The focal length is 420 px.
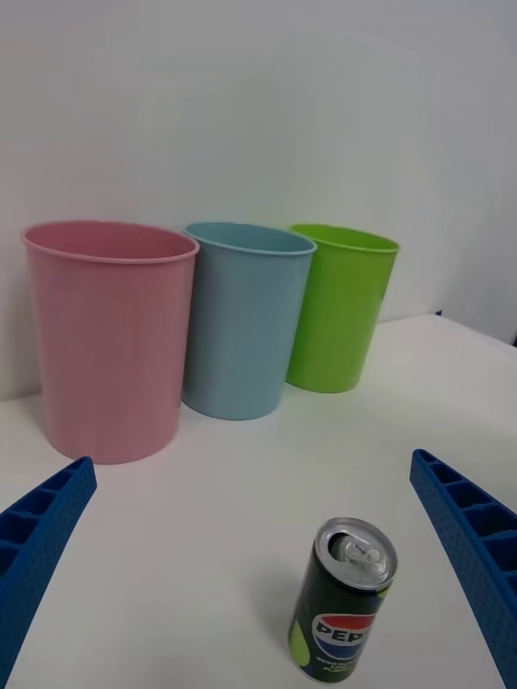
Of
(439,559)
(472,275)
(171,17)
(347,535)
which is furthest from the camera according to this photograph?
(472,275)

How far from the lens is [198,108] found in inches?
19.73

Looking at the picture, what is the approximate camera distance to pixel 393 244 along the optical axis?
0.619 m

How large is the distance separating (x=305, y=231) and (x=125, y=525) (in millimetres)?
485

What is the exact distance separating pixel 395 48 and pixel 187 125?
1.211 ft

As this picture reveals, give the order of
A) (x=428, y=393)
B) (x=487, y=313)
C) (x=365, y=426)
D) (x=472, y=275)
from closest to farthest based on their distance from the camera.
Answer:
1. (x=365, y=426)
2. (x=428, y=393)
3. (x=472, y=275)
4. (x=487, y=313)

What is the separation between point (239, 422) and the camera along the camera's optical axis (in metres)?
0.543

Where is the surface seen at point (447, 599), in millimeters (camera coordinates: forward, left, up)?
(355, -161, -214)

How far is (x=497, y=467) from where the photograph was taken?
53.1 cm

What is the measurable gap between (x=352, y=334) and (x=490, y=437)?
0.242 metres

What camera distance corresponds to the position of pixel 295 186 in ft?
2.077

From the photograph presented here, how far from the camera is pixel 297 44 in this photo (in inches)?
21.25

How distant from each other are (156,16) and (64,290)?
0.315 m

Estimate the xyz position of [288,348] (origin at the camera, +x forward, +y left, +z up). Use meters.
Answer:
(0.542, -0.040, -0.002)

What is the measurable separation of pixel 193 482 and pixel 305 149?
48.3 centimetres

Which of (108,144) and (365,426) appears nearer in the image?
(108,144)

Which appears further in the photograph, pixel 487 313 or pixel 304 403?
pixel 487 313

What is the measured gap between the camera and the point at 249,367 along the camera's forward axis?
20.21 inches

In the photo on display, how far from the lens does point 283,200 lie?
2.069 ft

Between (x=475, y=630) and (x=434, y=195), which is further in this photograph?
(x=434, y=195)

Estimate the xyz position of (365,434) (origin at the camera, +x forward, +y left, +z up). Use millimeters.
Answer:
(558, -144, -116)

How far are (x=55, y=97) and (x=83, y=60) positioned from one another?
0.150ft

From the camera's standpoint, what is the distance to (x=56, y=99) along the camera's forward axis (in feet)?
1.375
